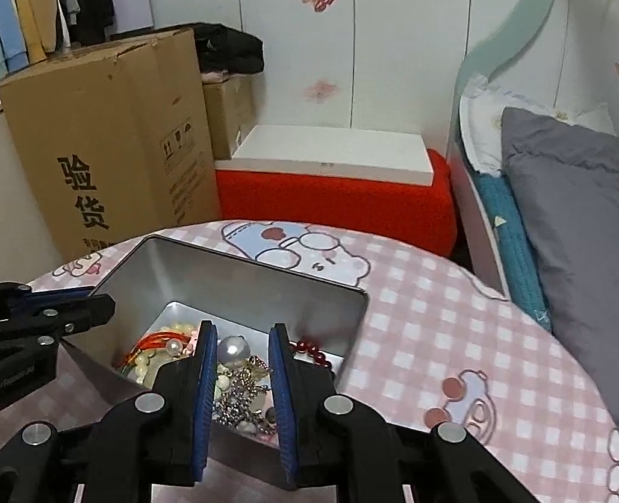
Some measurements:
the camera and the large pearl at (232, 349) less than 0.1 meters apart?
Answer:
No
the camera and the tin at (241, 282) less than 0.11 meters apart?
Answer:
No
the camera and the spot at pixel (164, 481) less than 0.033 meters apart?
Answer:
No
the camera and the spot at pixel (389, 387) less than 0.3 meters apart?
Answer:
Yes
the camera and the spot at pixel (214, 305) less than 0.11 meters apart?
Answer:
No
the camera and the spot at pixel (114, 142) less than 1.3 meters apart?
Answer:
Yes
